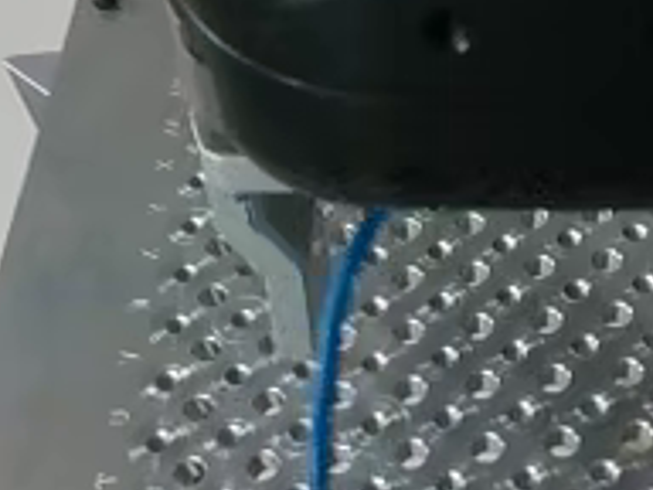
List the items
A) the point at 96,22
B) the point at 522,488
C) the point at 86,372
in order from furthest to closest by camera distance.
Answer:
the point at 96,22 > the point at 86,372 > the point at 522,488

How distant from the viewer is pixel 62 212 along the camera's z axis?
14.22 inches

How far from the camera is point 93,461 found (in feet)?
0.964

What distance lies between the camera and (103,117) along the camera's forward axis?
390 mm

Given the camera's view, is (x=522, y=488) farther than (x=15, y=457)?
No

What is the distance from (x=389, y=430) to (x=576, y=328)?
62 mm

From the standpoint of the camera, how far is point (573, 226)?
31.7 cm

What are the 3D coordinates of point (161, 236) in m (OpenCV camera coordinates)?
(-0.054, -0.003, 0.346)

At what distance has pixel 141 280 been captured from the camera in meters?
0.335

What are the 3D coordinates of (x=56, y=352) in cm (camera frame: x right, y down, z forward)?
(-8.1, 3.3, 32.2)

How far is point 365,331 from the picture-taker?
12.04 inches

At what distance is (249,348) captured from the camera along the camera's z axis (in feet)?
1.016

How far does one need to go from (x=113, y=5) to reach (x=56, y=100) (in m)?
0.057

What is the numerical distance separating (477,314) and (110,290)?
0.117 metres

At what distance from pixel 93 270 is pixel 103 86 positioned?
0.090m

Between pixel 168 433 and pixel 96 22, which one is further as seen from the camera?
pixel 96 22

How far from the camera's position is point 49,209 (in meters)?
0.363
